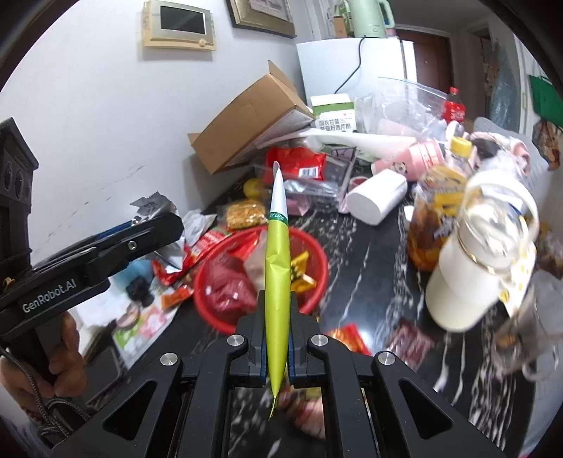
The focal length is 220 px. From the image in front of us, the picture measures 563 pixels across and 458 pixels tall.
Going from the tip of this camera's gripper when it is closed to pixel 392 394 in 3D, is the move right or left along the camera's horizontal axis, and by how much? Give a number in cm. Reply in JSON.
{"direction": "right", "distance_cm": 3.5}

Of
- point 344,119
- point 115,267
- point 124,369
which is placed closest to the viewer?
point 115,267

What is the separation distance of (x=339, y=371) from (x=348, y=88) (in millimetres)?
992

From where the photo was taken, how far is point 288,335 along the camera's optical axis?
8.0 centimetres

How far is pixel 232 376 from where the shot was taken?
2.57 inches

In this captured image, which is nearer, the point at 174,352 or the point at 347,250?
the point at 174,352

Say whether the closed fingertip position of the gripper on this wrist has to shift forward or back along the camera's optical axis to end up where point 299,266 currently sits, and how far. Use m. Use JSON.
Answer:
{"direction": "forward", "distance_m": 0.160}

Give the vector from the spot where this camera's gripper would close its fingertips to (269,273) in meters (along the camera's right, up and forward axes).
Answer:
(-0.004, 0.023, -0.042)

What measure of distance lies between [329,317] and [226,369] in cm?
23.0

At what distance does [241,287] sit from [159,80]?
486 millimetres

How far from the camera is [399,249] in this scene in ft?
1.072

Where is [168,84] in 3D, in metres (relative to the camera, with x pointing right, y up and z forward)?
(-0.255, 0.367, 0.364)

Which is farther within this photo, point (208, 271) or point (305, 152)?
point (305, 152)

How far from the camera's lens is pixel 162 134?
39.8 cm

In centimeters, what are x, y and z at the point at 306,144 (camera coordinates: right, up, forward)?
(7.2, 23.7, 49.9)

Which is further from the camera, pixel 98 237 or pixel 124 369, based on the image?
pixel 124 369

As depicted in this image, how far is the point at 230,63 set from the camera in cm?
50.3

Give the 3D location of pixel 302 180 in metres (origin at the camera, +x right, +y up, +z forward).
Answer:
(0.054, 0.126, 0.444)

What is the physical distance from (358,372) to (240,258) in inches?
10.43

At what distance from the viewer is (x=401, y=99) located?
0.385 meters

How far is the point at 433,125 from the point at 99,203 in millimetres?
760

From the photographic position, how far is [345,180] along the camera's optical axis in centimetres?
41.4

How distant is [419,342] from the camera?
0.206 m

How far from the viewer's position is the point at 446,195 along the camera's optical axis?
0.195m

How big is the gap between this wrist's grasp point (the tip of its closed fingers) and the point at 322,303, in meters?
0.176

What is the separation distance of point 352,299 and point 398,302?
6.8cm

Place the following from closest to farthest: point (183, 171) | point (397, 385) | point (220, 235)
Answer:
point (397, 385) → point (220, 235) → point (183, 171)
